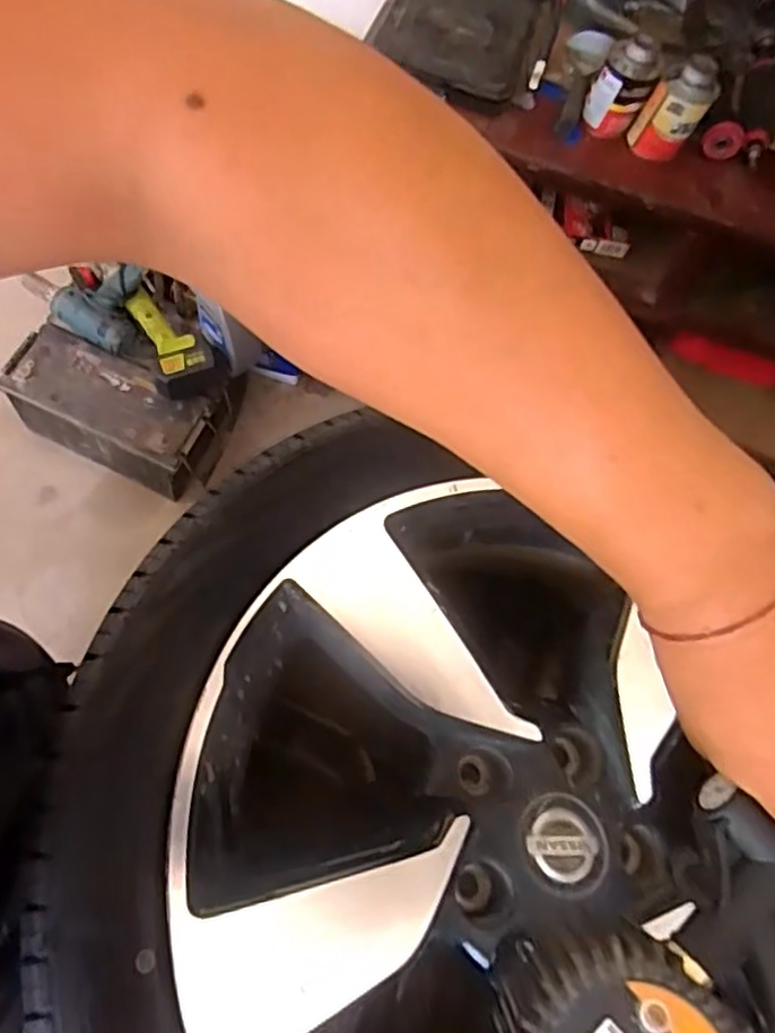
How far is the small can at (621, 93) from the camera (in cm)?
85.6
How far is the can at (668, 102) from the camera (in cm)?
84.2
